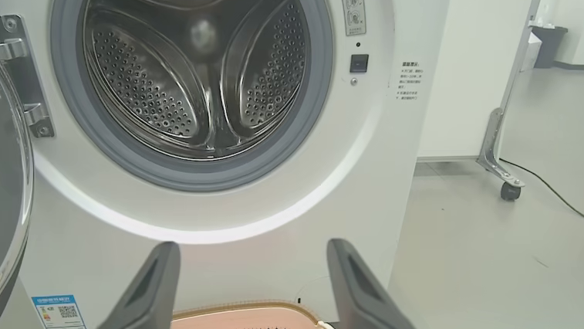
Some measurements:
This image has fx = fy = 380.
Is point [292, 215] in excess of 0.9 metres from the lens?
No
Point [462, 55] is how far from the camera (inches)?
Approximately 46.6 inches.
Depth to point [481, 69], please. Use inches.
Roughly 47.7 inches.
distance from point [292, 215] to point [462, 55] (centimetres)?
I get 88.8 centimetres.
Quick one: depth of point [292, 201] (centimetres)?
It's roughly 55.1 centimetres from the lens.
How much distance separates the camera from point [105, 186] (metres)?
Approximately 0.491 metres.
